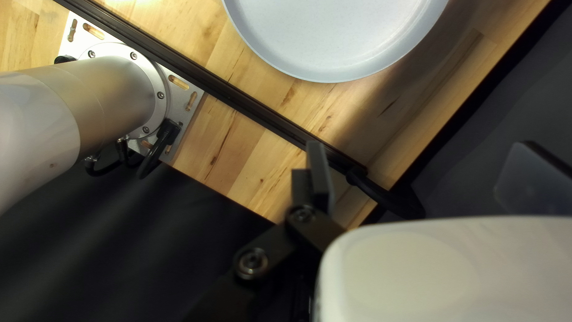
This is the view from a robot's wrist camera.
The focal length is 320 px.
deeper object, the point at (276, 77) vs the point at (259, 305) ... The point at (276, 77).
deeper object, the point at (322, 156) vs the point at (377, 132) ... The point at (377, 132).
deeper object, the point at (243, 19) vs the point at (81, 66) ... The point at (243, 19).
dist the point at (259, 305) to the point at (377, 132) ... 353 mm.
the point at (243, 19) to the point at (322, 156) dist ... 294 mm.
camera depth of the point at (110, 305) ... 367 mm.
